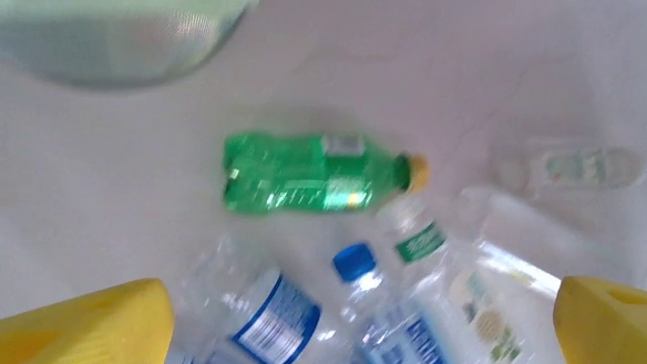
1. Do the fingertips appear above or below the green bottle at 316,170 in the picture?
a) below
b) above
a
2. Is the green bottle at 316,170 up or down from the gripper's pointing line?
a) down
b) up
a
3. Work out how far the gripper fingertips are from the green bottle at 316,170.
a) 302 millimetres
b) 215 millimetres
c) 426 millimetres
b
